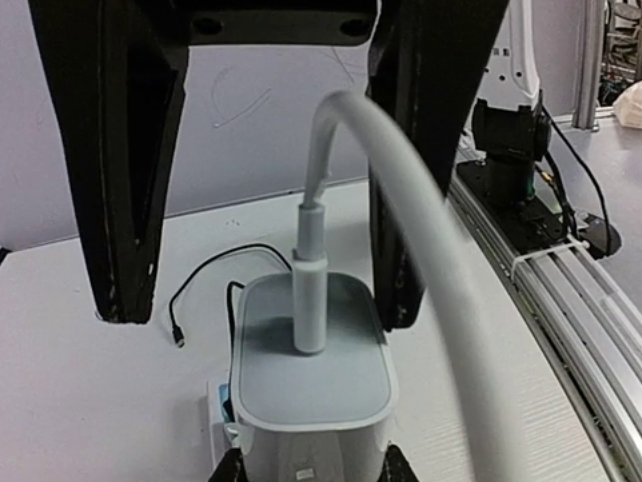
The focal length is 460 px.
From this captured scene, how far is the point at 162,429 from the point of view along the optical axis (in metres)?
0.366

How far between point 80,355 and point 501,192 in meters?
0.525

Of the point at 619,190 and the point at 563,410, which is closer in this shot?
the point at 563,410

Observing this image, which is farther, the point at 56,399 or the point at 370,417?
the point at 56,399

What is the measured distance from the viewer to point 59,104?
64 millimetres

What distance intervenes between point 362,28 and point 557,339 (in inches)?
14.49

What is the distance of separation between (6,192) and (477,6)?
0.790 meters

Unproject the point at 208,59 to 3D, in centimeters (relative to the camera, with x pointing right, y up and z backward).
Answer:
(-15.1, 24.5, -56.9)

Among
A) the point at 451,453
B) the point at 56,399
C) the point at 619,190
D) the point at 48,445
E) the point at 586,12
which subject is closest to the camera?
the point at 451,453

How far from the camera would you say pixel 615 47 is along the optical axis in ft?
9.978

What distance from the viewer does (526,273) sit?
44.5 centimetres

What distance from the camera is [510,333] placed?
401mm

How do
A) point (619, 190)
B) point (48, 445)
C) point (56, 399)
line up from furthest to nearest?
point (619, 190) > point (56, 399) > point (48, 445)

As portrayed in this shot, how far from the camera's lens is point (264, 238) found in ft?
1.899

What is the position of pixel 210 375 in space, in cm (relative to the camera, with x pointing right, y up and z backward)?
(-10.4, -12.8, -41.0)

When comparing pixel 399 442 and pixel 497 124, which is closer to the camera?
pixel 399 442

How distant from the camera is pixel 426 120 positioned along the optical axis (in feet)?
0.225

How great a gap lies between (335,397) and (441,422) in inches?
12.24

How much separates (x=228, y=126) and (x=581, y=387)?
545 mm

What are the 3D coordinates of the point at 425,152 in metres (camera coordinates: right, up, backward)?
(0.017, 0.014, -0.071)

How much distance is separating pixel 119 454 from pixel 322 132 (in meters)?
0.387

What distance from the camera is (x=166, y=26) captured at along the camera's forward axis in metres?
0.094

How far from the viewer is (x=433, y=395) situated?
36.2 centimetres
